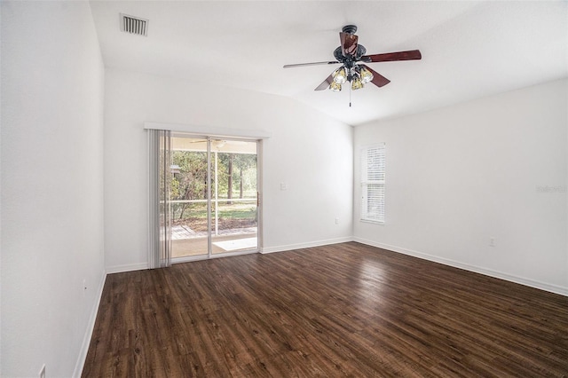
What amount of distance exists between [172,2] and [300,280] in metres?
3.57

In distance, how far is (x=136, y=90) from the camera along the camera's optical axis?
4.31m

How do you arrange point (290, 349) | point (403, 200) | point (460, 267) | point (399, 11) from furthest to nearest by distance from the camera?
point (403, 200), point (460, 267), point (399, 11), point (290, 349)

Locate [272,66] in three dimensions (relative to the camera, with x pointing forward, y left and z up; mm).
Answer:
(4027, 175, 1796)

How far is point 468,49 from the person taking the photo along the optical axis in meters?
3.17

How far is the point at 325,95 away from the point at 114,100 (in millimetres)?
3479

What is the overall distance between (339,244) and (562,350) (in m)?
4.00

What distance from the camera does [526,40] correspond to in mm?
2893

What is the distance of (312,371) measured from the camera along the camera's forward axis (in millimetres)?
2021

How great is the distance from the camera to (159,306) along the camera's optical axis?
3.09 meters

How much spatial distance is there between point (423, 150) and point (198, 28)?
4.15 meters

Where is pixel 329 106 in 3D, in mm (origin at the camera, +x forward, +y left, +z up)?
(5633, -934, 1678)

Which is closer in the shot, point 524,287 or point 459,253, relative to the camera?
point 524,287

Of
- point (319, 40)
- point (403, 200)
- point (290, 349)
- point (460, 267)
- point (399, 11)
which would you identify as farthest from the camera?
point (403, 200)

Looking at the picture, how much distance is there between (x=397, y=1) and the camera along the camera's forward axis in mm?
2619

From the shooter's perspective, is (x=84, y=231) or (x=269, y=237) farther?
(x=269, y=237)

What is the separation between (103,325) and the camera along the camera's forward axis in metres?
2.67

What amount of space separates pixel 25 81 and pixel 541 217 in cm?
515

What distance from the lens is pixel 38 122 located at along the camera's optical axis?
1.26 metres

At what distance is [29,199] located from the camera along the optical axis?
1157 mm

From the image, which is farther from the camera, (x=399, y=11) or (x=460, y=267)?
(x=460, y=267)

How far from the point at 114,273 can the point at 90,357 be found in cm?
224

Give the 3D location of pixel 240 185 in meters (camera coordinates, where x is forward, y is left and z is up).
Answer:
(5.30, 0.83, 0.06)
